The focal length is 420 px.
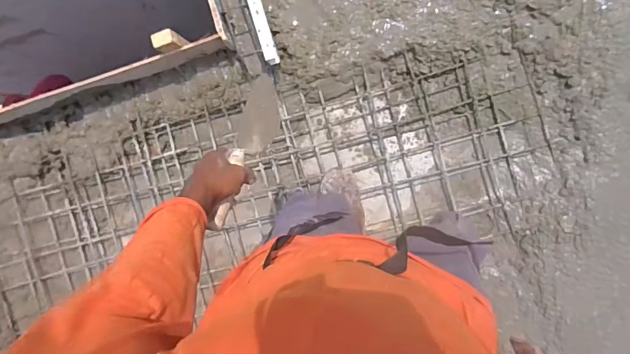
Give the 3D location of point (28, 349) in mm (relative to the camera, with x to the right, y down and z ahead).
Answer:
(-195, 117, 287)

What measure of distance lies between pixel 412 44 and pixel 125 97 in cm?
89.0

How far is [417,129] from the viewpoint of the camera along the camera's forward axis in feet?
4.143

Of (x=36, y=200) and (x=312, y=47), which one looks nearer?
(x=312, y=47)

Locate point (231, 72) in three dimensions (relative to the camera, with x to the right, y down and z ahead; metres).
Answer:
(-0.252, -0.316, 1.272)

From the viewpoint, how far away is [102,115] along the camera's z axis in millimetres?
1316

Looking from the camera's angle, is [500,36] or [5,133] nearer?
[500,36]

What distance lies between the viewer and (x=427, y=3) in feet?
3.911

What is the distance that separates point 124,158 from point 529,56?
1243mm

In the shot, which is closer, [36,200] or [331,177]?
[331,177]

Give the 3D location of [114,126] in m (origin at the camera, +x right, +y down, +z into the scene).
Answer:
(-0.628, -0.158, 1.322)

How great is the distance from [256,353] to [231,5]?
122.7cm

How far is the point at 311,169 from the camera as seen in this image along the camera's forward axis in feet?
4.244

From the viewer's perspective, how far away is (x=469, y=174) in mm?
1254

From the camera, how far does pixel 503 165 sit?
4.058 ft

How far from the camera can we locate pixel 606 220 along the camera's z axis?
116.5cm

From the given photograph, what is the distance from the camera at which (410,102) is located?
1259 millimetres

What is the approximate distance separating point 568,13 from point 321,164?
797 millimetres

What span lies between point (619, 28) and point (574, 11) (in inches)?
4.72

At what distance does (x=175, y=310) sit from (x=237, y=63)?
0.980 meters

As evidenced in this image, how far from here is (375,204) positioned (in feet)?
4.248
